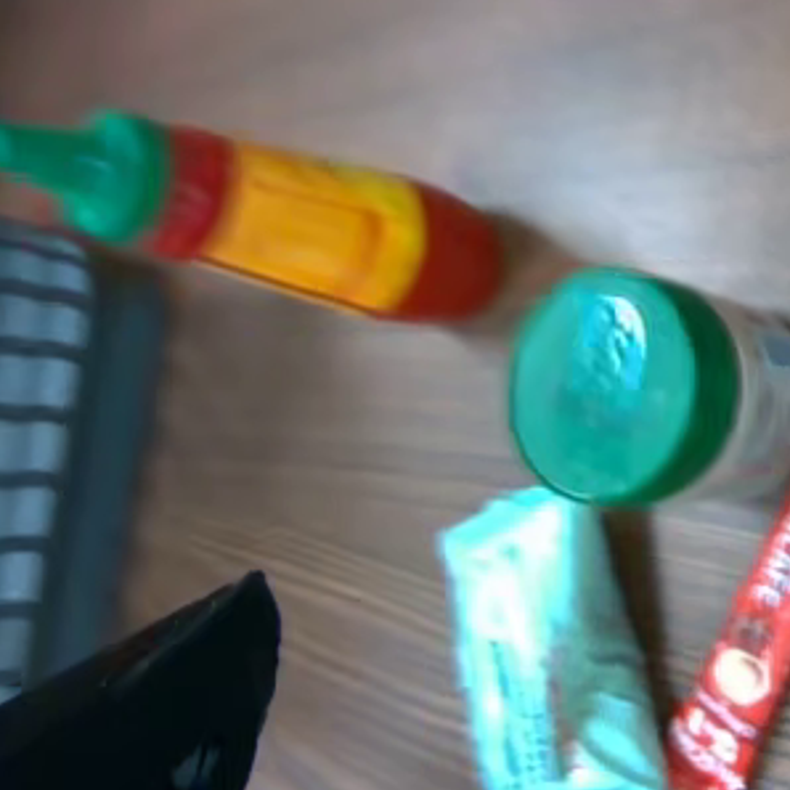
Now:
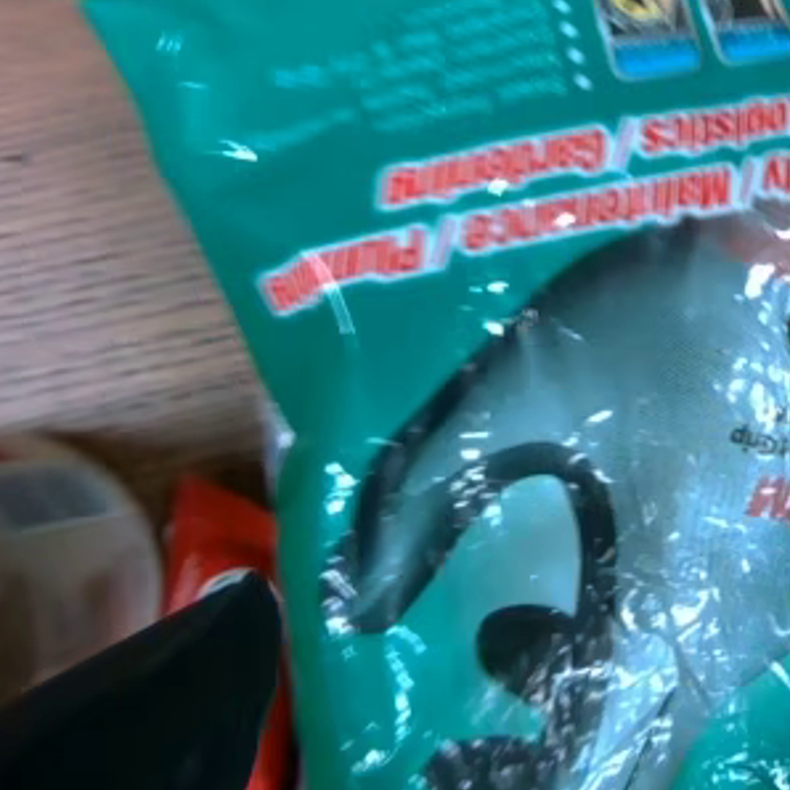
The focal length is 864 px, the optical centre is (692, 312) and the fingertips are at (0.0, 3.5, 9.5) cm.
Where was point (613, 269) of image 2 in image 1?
out of view
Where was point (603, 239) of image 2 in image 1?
out of view
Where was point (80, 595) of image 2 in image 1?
[787, 410]
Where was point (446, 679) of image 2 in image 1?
out of view
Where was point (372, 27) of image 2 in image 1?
out of view
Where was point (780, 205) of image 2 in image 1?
out of view
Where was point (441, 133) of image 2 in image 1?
out of view
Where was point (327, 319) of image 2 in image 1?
out of view
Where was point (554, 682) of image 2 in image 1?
out of view
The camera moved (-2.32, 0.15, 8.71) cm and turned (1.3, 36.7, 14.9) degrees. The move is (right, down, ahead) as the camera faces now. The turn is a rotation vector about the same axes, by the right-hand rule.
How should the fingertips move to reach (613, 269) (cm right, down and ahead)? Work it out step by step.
In image 1: out of view, so can't triangulate
Depth by eye ≈ 13.0 cm
Right of the camera = (x − centre x) × depth / focal length = (613 − 692) × 13.0 / 864 = -1.2 cm
Down from the camera = (y − centre y) × depth / focal length = (269 − 312) × 13.0 / 864 = -0.6 cm
From the fingertips = (right, down, depth) − fingertips = (-1.2, -0.6, 13.0) − (0.0, 3.5, 9.5) = (-1.2, -4.1, 3.5) cm
If I closed now, would that point be between the fingertips? no
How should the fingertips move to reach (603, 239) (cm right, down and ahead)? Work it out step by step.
In image 1: out of view, so can't triangulate
Depth by eye ≈ 13.0 cm
Right of the camera = (x − centre x) × depth / focal length = (603 − 692) × 13.0 / 864 = -1.3 cm
Down from the camera = (y − centre y) × depth / focal length = (239 − 312) × 13.0 / 864 = -1.1 cm
From the fingertips = (right, down, depth) − fingertips = (-1.3, -1.1, 13.0) − (0.0, 3.5, 9.5) = (-1.3, -4.6, 3.5) cm
If I closed now, would that point be between the fingertips? no
